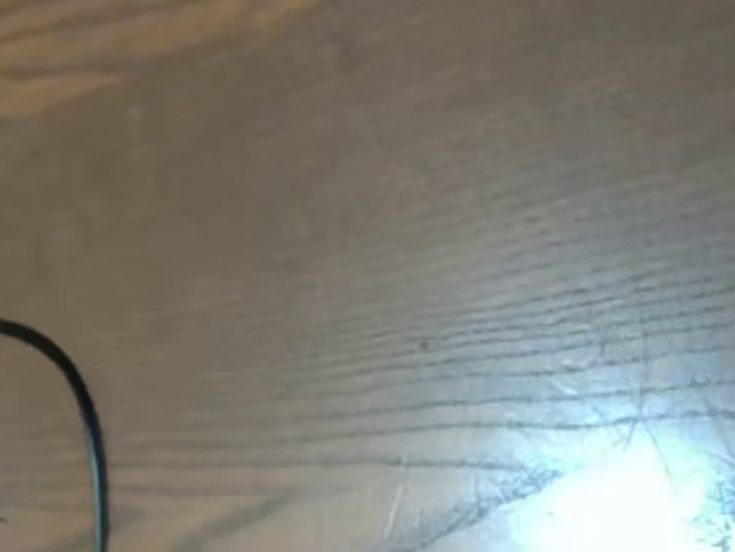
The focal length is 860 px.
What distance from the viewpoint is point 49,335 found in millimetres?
383

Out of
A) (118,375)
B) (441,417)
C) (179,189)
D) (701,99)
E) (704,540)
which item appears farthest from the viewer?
(118,375)

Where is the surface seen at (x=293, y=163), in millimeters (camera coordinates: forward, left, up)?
(317, 27, 42)

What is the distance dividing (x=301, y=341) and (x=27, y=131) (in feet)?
0.496

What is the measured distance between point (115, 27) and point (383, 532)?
0.223 meters

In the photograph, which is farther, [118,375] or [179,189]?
[118,375]

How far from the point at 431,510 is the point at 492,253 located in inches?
4.00

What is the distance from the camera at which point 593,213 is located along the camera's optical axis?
27.7cm

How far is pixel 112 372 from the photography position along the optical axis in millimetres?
372

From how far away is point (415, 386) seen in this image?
0.316m

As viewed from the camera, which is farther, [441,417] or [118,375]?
[118,375]

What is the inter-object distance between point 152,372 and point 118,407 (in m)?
0.027

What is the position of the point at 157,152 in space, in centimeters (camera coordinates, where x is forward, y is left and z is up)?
(33.9, 8.3, 4.9)

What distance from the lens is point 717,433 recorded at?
0.276 m

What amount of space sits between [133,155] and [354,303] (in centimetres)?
11.0

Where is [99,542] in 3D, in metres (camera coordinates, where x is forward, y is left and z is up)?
(0.395, 0.122, -0.122)

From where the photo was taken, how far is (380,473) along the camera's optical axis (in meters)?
0.329

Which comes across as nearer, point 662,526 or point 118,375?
point 662,526

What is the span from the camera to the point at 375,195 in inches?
12.07

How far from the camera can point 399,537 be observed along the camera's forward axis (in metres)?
0.331

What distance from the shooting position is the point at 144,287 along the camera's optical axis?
356 millimetres

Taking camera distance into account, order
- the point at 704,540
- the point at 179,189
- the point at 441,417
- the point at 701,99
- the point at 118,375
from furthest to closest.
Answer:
the point at 118,375, the point at 179,189, the point at 441,417, the point at 704,540, the point at 701,99

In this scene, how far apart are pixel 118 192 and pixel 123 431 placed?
0.345ft
